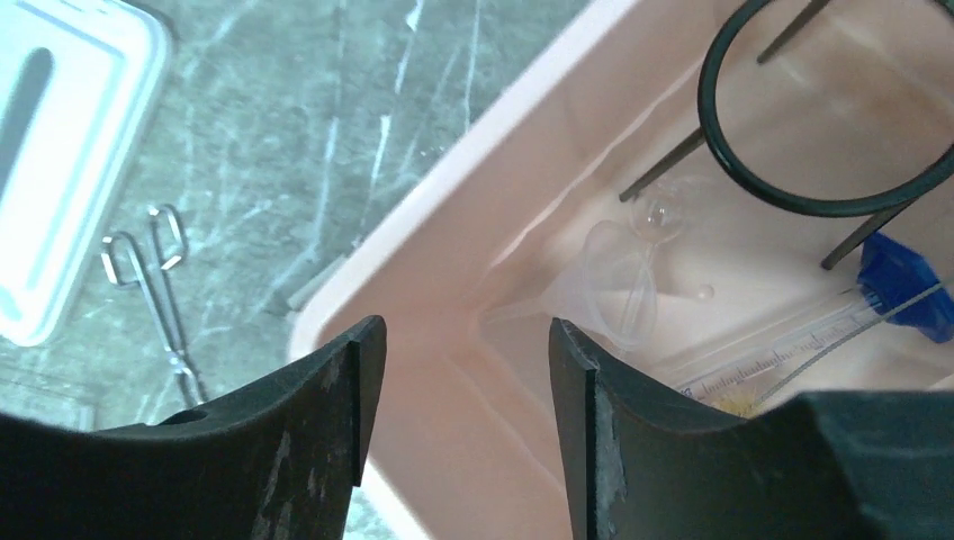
Is the horizontal gap from the white tray at (57, 146) to the right edge bigger than half the image width? Yes
If the camera were rotated 180 degrees about its viewing axis, would the blue-capped tube at (901, 299) appear to the left of the gripper? Yes
